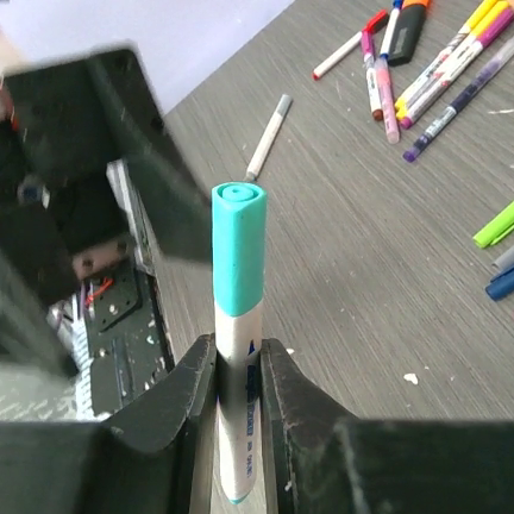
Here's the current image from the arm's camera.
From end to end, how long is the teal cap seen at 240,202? 3 centimeters
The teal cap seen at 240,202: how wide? 1 centimeter
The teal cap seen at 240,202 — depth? 10 centimeters
